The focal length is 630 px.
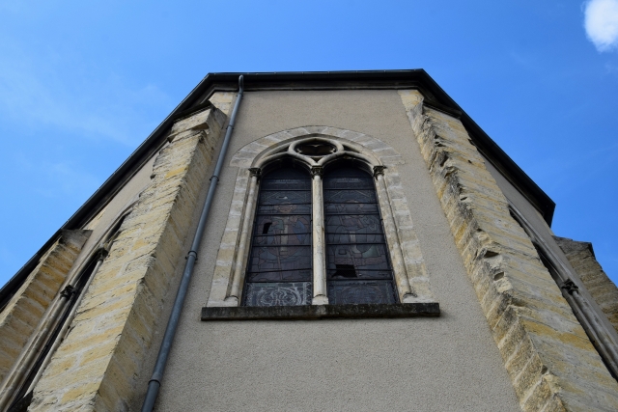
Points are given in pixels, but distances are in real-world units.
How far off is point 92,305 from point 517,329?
9.94ft

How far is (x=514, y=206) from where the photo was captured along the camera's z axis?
8148 mm

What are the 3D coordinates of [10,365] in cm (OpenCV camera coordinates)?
(-306, 163, 639)

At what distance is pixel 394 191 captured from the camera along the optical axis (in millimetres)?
6637

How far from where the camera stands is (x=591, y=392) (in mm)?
3770

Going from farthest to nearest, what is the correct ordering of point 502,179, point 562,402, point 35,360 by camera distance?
1. point 502,179
2. point 35,360
3. point 562,402

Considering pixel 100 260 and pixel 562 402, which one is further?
pixel 100 260

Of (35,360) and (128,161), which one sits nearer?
(35,360)

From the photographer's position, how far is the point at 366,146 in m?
7.64

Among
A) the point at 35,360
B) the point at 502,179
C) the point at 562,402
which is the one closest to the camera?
the point at 562,402

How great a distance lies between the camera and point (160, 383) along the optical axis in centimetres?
414

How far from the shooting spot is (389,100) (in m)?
8.89

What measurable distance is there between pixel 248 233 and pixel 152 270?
58.7 inches

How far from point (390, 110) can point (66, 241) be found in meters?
4.72

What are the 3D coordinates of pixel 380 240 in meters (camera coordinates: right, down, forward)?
(0.71, 0.34, 6.19)

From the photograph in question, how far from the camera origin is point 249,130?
8.05 metres

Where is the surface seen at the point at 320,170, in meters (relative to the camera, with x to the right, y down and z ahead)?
(0.13, -0.42, 7.29)

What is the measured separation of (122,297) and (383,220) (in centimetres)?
280

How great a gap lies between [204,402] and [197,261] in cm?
167

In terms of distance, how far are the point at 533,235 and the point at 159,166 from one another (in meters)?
4.61

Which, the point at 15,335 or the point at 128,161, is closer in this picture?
the point at 15,335

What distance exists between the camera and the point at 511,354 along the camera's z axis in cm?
427

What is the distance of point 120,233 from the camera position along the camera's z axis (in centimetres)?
558
